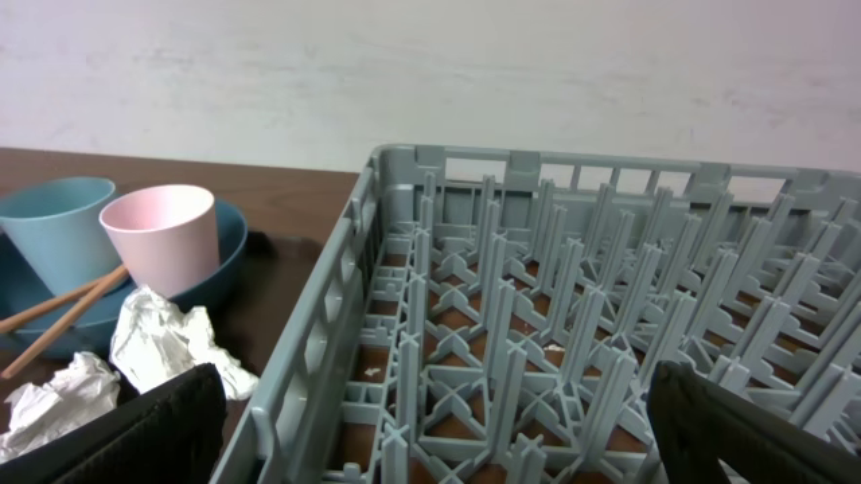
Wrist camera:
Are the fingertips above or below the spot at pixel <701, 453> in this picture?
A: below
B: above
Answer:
B
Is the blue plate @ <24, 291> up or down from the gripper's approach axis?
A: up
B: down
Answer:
B
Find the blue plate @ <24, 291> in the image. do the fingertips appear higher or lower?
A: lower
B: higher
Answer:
A
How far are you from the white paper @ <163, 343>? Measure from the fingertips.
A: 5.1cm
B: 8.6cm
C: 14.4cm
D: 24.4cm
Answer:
D
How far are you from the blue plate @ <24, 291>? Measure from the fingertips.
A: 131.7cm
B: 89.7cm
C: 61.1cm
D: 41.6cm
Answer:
D
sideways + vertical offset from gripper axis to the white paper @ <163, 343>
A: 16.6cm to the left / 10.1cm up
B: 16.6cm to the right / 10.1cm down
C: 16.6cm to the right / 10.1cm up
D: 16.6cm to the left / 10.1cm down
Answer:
D
